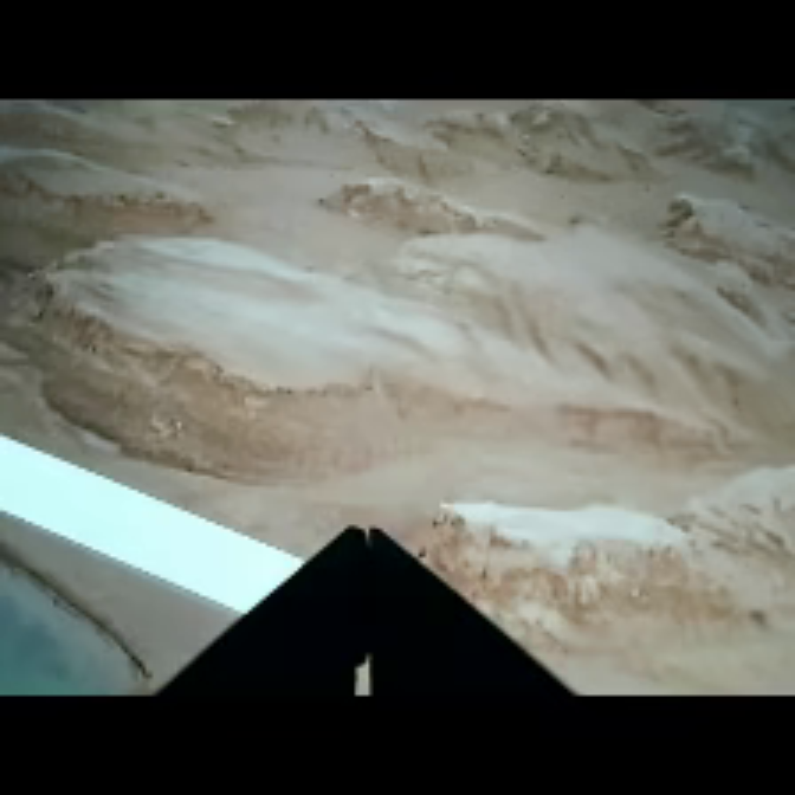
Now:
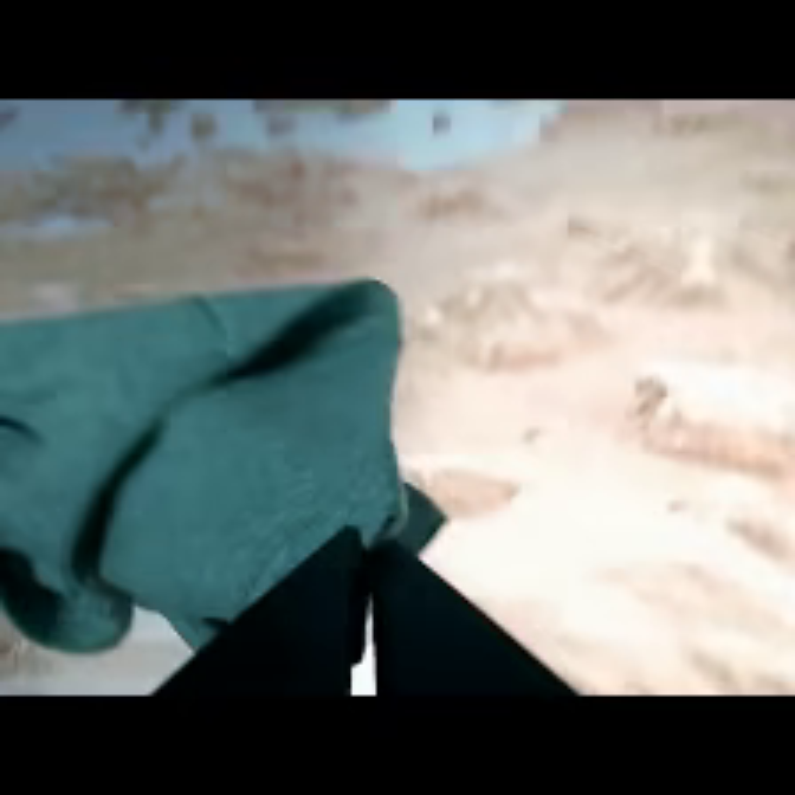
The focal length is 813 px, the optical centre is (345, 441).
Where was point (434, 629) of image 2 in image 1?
on the gripper
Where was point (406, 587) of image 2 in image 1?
on the gripper
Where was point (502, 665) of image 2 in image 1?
on the gripper
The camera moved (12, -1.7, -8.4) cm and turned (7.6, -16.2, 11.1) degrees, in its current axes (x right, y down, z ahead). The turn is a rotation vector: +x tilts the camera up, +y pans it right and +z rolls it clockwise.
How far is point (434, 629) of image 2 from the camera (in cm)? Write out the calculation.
Same point in image 1: it moves with the camera, so can't triangulate
Depth by eye ≈ 11.7 cm
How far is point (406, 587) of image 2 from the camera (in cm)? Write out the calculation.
Same point in image 1: it moves with the camera, so can't triangulate
Depth by eye ≈ 13.3 cm
